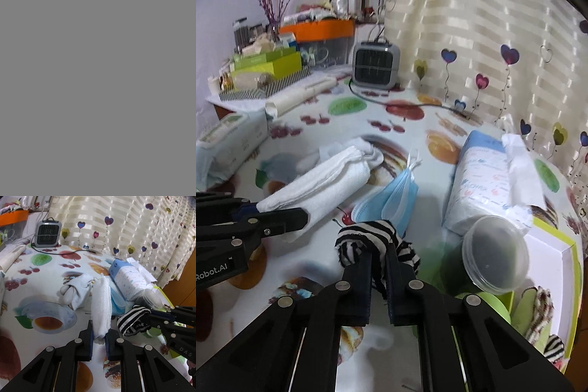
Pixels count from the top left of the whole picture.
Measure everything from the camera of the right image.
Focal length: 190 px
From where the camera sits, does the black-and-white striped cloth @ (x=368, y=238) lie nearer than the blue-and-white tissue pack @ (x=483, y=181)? Yes
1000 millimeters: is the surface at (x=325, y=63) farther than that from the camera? No
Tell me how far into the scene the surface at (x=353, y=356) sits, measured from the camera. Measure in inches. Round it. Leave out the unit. 4
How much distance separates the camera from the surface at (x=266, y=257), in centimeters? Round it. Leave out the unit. 15
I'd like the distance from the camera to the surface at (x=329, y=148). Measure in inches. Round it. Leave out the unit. 7
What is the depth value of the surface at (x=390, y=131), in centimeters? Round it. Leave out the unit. 31
